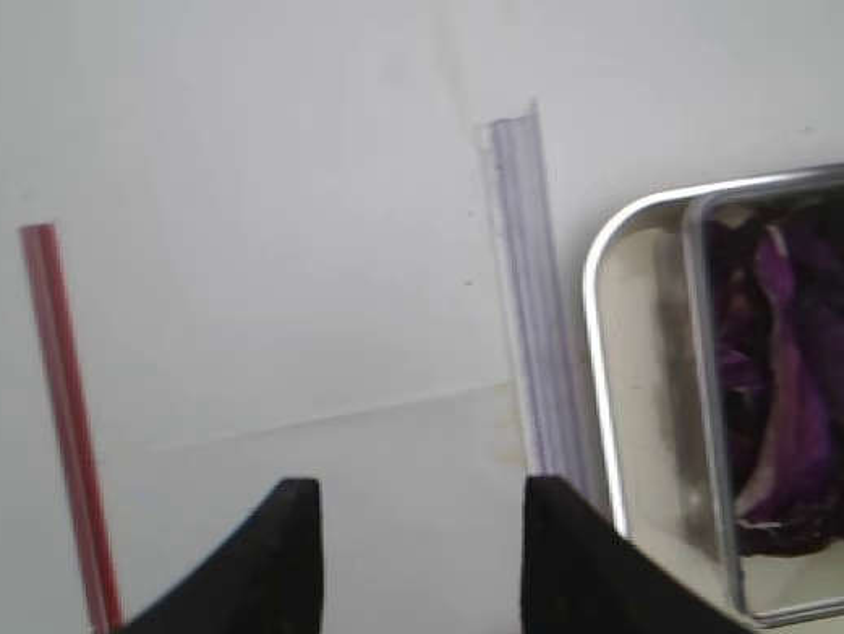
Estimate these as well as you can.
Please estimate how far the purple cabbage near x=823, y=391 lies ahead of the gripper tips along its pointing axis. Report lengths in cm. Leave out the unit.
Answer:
13.0
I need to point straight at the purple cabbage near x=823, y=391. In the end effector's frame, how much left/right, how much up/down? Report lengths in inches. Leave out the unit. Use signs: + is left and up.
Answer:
-5.1, -1.4
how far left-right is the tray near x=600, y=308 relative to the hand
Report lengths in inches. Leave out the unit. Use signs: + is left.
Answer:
-2.6
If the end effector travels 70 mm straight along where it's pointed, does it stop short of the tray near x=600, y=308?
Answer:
yep
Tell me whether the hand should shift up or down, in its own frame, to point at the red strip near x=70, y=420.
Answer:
down
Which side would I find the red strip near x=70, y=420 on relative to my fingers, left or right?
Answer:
left
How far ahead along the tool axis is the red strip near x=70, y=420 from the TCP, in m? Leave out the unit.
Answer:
0.152
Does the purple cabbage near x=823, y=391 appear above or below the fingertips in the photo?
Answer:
above
